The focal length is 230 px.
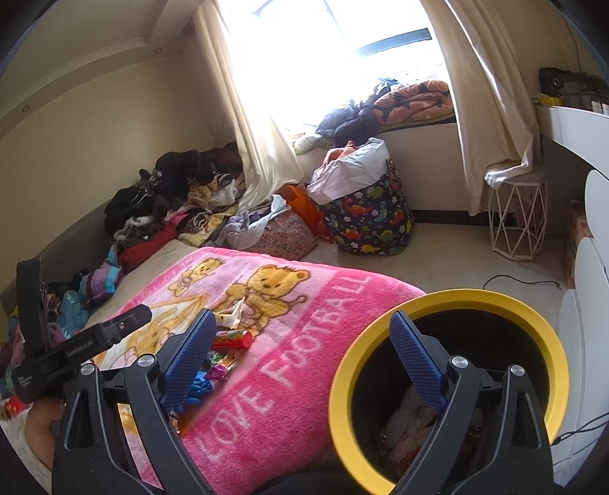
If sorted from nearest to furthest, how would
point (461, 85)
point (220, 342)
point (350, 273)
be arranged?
point (220, 342) → point (350, 273) → point (461, 85)

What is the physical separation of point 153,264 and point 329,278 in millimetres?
1224

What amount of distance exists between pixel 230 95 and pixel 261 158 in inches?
25.08

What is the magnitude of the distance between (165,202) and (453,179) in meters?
2.020

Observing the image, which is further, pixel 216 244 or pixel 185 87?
pixel 185 87

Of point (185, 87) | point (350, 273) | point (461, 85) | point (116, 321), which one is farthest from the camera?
point (185, 87)

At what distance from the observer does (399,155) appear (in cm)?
127.7

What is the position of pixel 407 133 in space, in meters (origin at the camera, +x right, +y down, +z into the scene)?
(0.620, -0.696, 1.171)

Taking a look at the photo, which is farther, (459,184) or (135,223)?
(135,223)

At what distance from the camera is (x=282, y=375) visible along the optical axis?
28.7cm

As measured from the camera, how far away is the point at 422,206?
1376 millimetres

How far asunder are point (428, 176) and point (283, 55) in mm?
2136

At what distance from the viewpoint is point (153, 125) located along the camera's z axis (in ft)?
6.527

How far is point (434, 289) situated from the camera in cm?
94.9

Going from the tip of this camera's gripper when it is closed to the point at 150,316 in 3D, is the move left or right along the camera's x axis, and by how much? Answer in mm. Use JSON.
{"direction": "left", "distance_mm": 143}

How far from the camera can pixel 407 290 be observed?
0.390 metres

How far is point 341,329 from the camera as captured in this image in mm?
327

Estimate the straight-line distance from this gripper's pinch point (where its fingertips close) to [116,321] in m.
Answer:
0.154

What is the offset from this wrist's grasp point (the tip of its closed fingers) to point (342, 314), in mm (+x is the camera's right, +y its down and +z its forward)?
(60, 64, 222)

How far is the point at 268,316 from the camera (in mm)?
418

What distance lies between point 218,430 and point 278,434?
82mm

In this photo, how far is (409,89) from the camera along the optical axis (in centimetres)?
103.9

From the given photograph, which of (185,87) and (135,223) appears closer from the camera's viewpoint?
(135,223)

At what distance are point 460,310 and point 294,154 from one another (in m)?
1.710

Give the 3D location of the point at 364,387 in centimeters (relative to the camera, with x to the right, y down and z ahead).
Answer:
(7.1, 16.0, 23.2)

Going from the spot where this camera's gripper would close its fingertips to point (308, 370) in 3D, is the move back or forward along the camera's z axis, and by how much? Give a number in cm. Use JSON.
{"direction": "forward", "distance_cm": 15.7}

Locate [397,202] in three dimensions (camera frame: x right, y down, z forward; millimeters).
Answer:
(525, -260, 1205)
